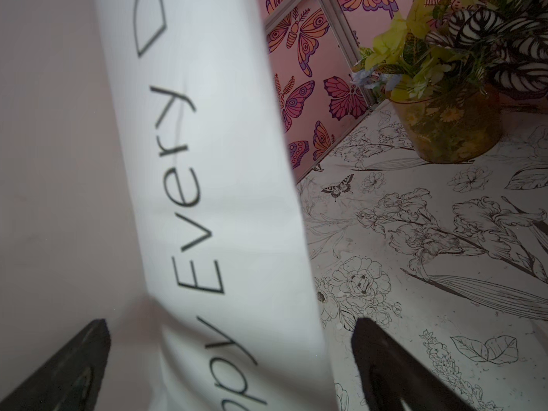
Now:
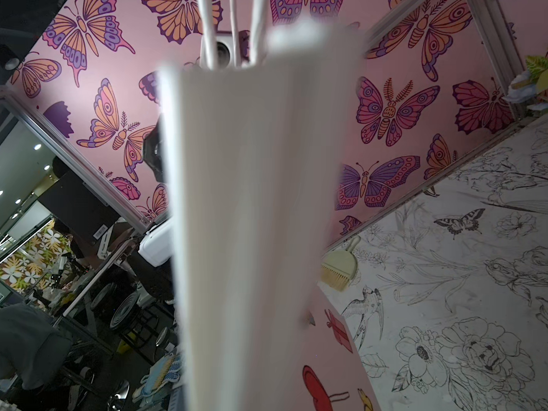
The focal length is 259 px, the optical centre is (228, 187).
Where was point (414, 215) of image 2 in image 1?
[307, 189]
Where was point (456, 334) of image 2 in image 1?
[341, 273]
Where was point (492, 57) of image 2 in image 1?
[346, 58]
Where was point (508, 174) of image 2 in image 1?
[366, 145]
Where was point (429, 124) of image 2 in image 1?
[311, 113]
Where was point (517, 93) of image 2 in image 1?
[357, 76]
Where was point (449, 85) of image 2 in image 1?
[321, 80]
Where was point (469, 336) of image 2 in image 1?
[350, 272]
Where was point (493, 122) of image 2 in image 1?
[355, 110]
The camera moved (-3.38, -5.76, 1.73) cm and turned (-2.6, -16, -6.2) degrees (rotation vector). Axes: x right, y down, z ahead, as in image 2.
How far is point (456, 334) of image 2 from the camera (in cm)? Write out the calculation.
Same point in image 1: (341, 273)
Lens distortion: small, but non-square pixels can throw off triangulation
Estimated depth: about 44.2 cm
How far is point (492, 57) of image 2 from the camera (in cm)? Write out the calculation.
Same point in image 1: (346, 58)
Lens distortion: small, but non-square pixels can throw off triangulation
Estimated depth: about 62.5 cm
